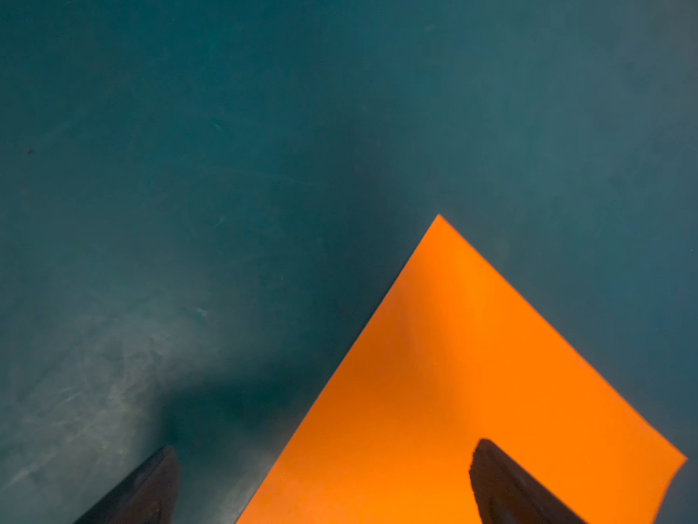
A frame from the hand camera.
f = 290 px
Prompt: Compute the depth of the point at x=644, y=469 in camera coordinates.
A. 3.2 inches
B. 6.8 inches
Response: B.

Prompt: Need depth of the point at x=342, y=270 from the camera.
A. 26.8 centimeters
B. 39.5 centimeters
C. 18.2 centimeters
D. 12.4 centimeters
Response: D.

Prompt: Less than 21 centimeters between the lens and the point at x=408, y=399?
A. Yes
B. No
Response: A.

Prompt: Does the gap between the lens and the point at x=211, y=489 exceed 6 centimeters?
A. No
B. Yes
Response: B.

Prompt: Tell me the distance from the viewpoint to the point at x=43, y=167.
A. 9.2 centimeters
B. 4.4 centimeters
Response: A.

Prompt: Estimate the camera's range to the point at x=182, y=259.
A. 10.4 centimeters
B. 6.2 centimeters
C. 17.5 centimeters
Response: A.

